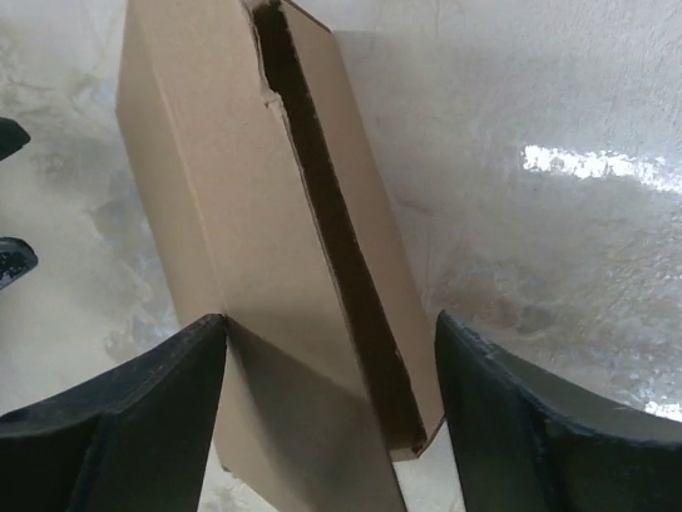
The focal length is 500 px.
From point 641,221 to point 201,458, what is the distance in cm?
16.9

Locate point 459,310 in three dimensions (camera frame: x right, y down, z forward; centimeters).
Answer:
(5.1, 2.4, 21.5)

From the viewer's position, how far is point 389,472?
120 millimetres

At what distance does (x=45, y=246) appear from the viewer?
34.4cm

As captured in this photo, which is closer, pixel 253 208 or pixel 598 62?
pixel 253 208

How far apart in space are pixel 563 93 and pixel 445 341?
0.116 metres

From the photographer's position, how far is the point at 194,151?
0.139 metres

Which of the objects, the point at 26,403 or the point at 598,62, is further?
the point at 26,403

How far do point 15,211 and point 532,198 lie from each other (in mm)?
354

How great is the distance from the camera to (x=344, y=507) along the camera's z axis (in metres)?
0.133

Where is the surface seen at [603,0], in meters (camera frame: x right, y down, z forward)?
(0.096, -0.093, 0.181)

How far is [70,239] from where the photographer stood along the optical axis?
0.330 m

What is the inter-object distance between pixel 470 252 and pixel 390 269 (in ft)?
0.118

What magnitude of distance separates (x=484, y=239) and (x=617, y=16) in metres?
0.093

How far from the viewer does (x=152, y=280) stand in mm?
299

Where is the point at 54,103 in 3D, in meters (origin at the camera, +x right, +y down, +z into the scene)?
(-0.192, -0.102, 0.326)

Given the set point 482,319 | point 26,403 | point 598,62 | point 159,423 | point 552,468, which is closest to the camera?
point 552,468

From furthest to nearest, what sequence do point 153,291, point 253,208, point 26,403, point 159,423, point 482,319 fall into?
point 26,403
point 153,291
point 482,319
point 253,208
point 159,423

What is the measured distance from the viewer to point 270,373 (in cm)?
13.9

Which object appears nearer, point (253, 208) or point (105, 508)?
point (105, 508)

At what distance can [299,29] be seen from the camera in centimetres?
19.5

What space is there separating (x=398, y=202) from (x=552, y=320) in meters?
0.081

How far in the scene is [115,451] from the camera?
0.073 meters
